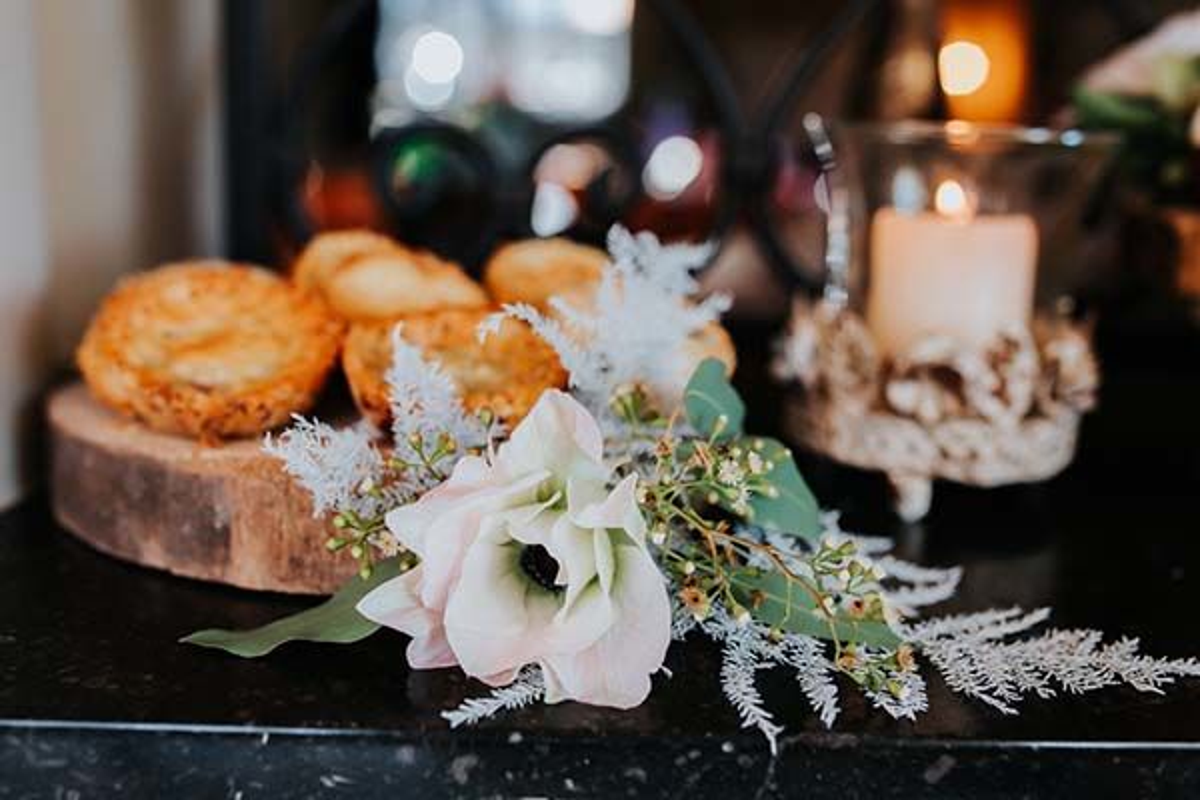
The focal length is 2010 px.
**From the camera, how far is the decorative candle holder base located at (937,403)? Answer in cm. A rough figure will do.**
About 68 cm

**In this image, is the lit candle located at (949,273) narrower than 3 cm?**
No

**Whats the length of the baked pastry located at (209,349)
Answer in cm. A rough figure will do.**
About 8 cm

